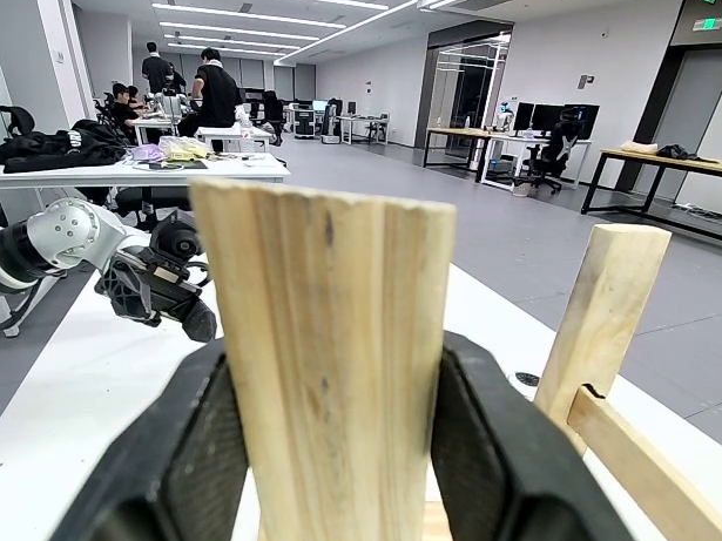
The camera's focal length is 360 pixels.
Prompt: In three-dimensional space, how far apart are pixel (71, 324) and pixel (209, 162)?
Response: It's about 53.9 inches.

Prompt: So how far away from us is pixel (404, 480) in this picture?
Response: The depth is 3.1 inches.

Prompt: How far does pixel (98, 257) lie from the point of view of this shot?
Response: I'd say 14.3 inches.

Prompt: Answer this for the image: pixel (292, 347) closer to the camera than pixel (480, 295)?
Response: yes

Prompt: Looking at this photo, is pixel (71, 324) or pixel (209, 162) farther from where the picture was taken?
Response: Pixel (209, 162), it's more distant.

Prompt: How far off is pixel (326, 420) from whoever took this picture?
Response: It's 2.8 inches away.

